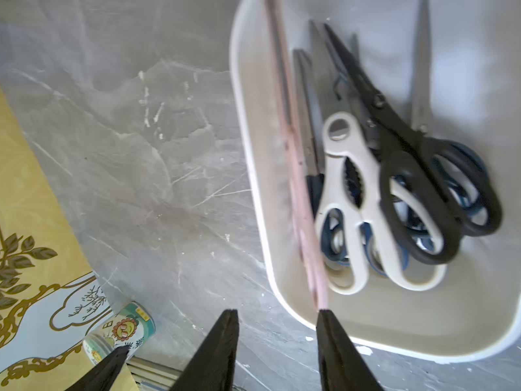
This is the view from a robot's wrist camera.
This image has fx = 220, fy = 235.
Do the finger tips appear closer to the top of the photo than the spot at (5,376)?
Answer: yes
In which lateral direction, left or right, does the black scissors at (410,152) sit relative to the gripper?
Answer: right
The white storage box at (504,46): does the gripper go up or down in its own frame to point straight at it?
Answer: up
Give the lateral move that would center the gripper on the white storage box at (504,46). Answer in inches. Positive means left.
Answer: -5.8
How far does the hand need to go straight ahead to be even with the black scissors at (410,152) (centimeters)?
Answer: 7.8
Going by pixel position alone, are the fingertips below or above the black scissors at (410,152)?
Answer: below
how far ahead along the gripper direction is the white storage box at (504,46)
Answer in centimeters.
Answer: 10.2
